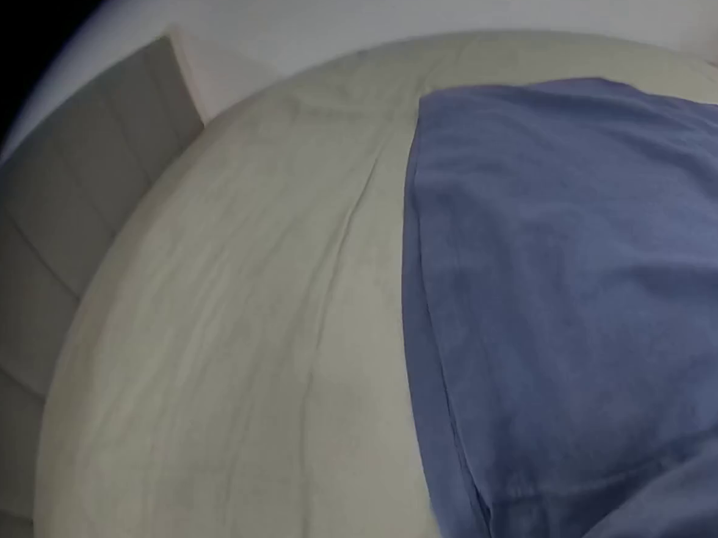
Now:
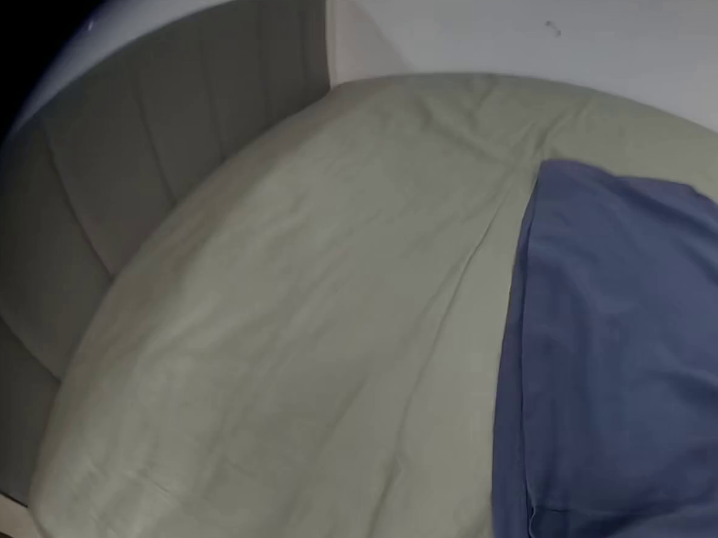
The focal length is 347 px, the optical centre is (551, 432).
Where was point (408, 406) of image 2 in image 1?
[304, 418]
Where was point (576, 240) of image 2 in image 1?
[474, 157]
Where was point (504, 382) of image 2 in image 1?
[412, 345]
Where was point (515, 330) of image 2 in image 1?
[415, 276]
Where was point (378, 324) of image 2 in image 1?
[258, 332]
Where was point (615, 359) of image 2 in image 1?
[555, 271]
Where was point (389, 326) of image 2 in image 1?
[270, 329]
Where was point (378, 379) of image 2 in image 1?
[267, 396]
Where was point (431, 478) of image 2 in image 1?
[351, 502]
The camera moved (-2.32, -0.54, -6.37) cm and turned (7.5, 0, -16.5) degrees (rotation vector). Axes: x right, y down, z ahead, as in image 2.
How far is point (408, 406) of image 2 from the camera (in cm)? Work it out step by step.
Same point in image 1: (304, 418)
Lens distortion: too large to triangulate
Depth by eye ≈ 20.1 cm
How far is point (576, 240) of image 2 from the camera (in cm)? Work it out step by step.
Same point in image 1: (474, 157)
Lens distortion: too large to triangulate
Depth by eye ≈ 28.6 cm
